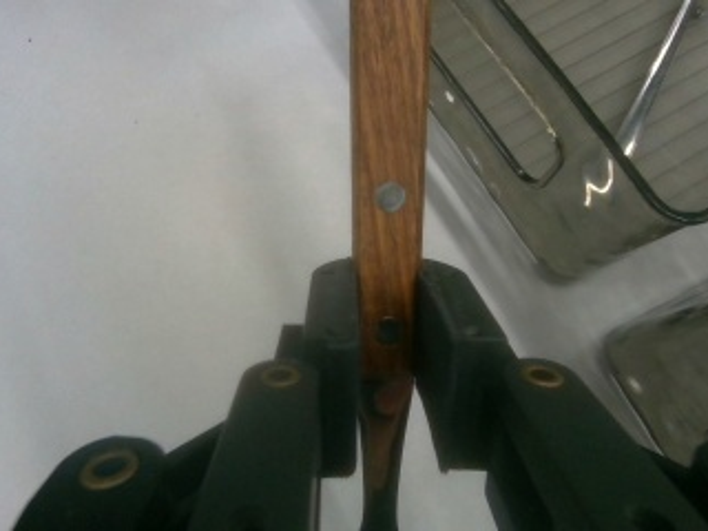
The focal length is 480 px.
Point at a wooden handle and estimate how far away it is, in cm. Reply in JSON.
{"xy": [390, 25], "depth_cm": 7.5}
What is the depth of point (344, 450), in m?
0.074
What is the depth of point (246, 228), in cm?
20.1
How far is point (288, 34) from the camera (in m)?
0.225
